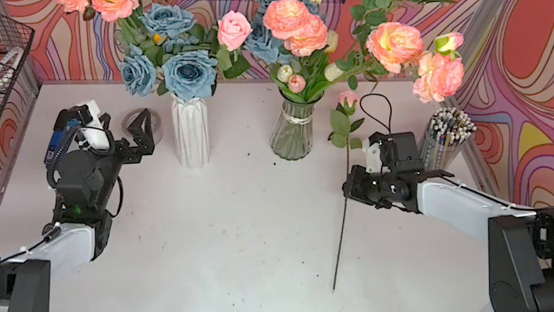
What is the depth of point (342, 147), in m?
1.01
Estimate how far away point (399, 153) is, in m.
0.76
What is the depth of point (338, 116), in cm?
102.9
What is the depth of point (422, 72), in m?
0.60
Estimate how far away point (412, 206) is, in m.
0.70
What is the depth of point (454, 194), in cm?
61.3
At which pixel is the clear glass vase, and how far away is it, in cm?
(292, 137), 102.0 cm
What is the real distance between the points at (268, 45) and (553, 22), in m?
0.59
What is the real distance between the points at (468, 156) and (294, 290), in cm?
58.8
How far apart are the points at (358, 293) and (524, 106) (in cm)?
55.9
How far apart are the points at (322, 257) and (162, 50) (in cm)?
53.4
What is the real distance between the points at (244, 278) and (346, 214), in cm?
25.6
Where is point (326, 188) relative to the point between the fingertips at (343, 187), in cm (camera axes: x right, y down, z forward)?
-2.6, 1.0, 5.2
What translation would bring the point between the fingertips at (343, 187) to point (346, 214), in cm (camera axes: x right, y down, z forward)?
-0.3, 5.3, -3.5
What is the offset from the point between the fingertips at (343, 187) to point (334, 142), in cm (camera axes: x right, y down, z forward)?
-0.8, -9.8, 4.8
